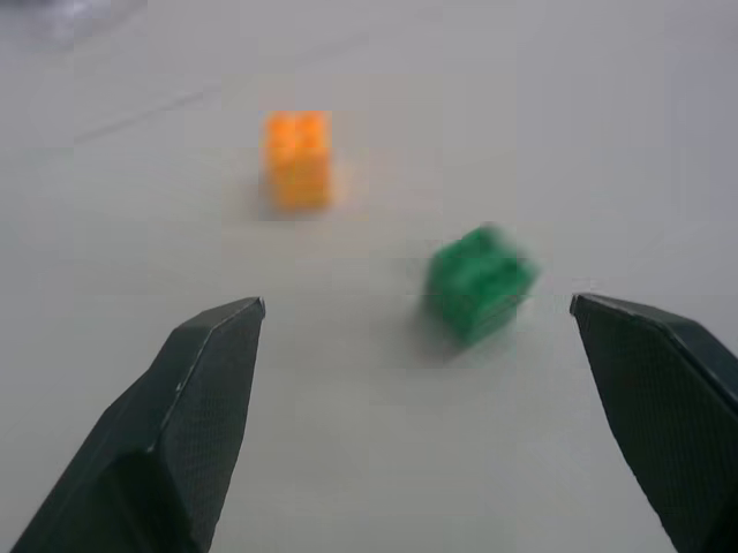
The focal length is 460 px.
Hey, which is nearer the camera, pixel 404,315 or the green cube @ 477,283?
The green cube @ 477,283.
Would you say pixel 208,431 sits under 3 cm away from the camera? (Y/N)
N.
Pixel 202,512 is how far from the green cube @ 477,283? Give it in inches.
4.9 in.
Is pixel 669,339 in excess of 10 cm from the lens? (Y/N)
N.
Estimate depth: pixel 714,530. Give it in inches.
2.4 in.
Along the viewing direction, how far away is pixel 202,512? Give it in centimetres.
6.5 cm.
